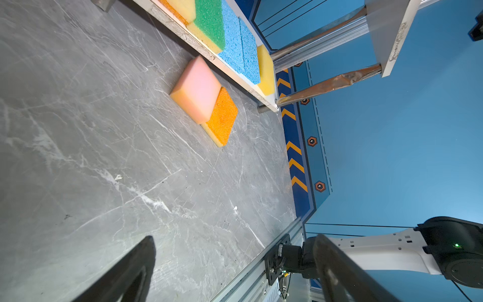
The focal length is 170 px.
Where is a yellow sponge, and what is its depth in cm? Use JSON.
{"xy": [265, 63], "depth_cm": 44.6}
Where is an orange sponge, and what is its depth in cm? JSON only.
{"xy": [218, 126], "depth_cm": 34.5}
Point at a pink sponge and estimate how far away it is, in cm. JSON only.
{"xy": [195, 91], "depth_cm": 28.9}
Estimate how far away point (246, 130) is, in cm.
48.6
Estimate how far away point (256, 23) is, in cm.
68.4
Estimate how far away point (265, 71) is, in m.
0.432
